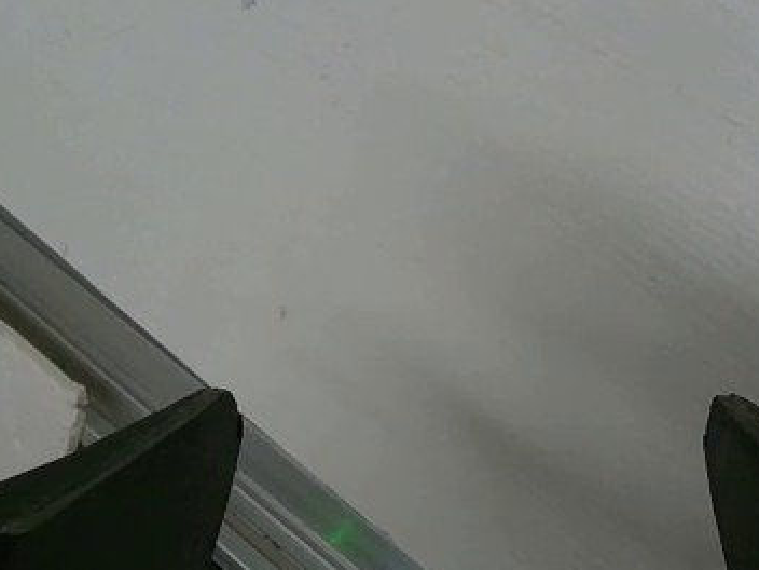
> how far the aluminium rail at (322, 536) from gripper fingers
8.2 inches
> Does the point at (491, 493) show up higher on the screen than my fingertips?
no
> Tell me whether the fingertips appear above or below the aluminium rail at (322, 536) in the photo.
above
